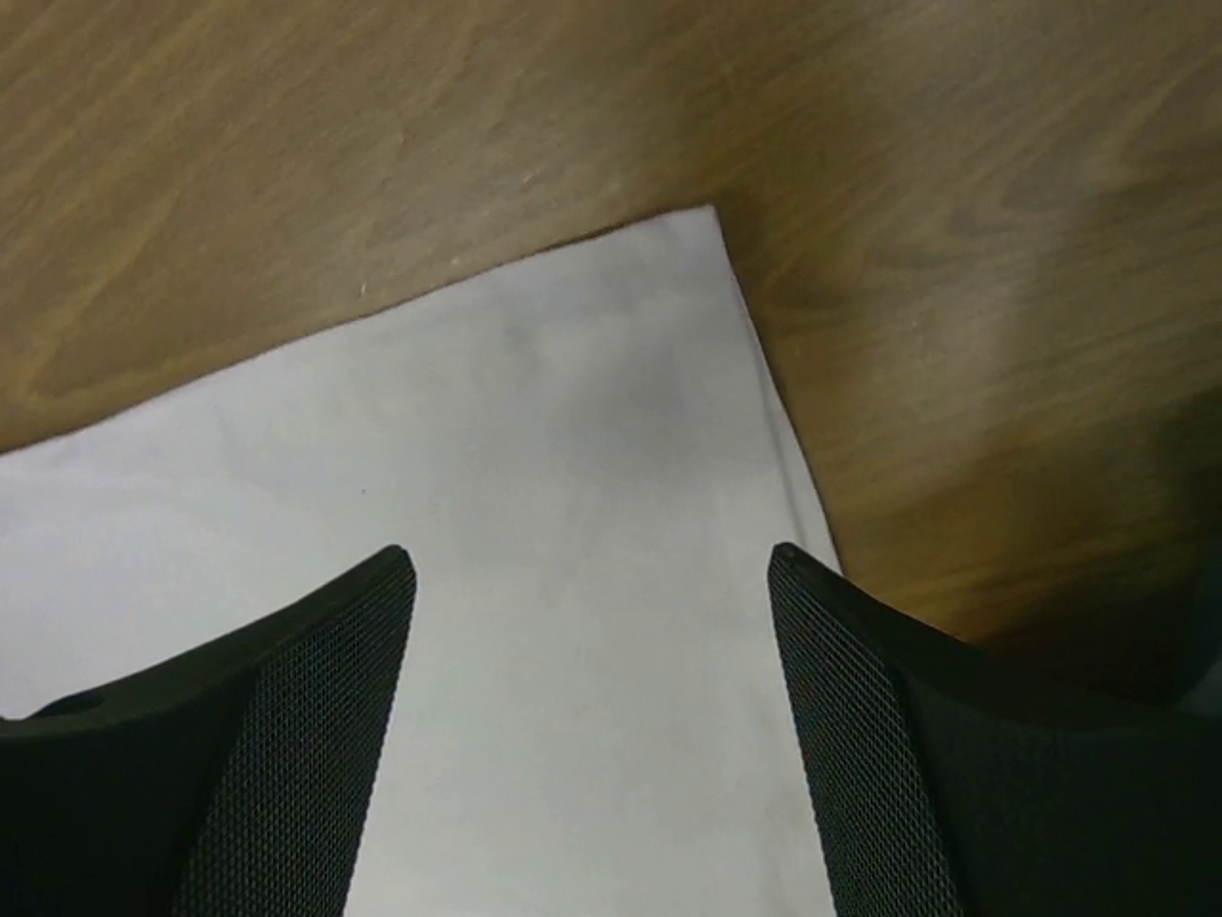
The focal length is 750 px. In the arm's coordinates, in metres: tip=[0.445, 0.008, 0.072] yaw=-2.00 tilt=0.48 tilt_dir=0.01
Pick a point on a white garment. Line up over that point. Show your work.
White garment: at (562, 428)
Spot straight below the gripper: (637, 448)
Offset right in the image ≈ -0.020 m
Offset up in the image ≈ 0.004 m
Image right, in the arm's axes = (cos(yaw), sin(yaw)) = (cos(-2.00), sin(-2.00)) = (-0.416, -0.909)
Image up, in the arm's axes = (-sin(yaw), cos(yaw)) = (0.909, -0.416)
Move = offset right · image right + offset up · image up = -0.020 · (-0.416, -0.909) + 0.004 · (0.909, -0.416) = (0.012, 0.017) m
Target = tip + move = (0.445, 0.008) + (0.012, 0.017) = (0.457, 0.025) m
Distance to move = √(0.012² + 0.017²) = 0.021 m
Lined up before the move (within 0.02 m)? 0.021 ≥ 0.02, so no
